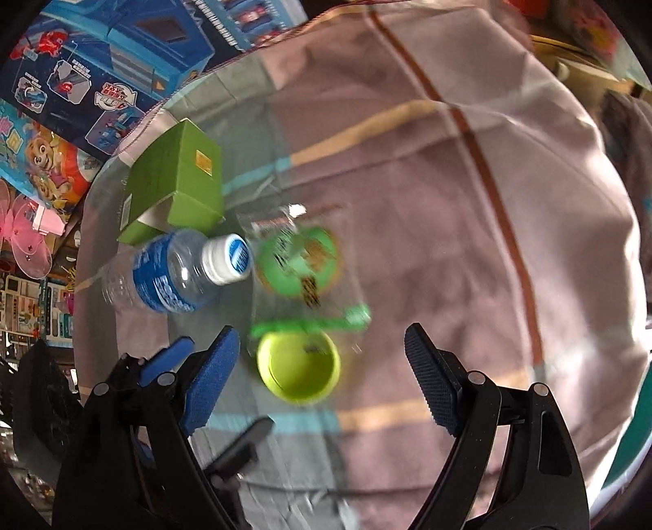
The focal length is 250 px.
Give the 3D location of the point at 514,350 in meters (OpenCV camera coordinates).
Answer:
(0.122, 0.055, 0.116)

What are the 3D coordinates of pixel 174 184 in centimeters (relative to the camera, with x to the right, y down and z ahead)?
(-11.1, -5.9, 15.8)

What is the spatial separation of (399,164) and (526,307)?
0.441ft

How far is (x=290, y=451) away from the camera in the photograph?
0.487 ft

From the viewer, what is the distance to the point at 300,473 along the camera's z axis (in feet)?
0.463

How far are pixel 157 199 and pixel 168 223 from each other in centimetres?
2.2

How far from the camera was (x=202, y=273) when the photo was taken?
0.158m

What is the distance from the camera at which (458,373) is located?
73 mm

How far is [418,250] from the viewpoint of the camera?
15.2cm

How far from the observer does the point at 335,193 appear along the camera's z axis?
0.181m

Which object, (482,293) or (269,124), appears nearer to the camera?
(482,293)

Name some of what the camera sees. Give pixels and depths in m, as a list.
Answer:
- lid (299, 367): 0.161 m
- wrapper (301, 265): 0.144 m

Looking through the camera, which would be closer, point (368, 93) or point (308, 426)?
point (308, 426)

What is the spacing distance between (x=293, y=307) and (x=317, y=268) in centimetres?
2.7

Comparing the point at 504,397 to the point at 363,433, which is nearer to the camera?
the point at 504,397

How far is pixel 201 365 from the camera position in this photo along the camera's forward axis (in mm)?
80

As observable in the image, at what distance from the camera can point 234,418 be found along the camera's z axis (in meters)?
0.167

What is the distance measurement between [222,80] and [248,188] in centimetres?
16.9
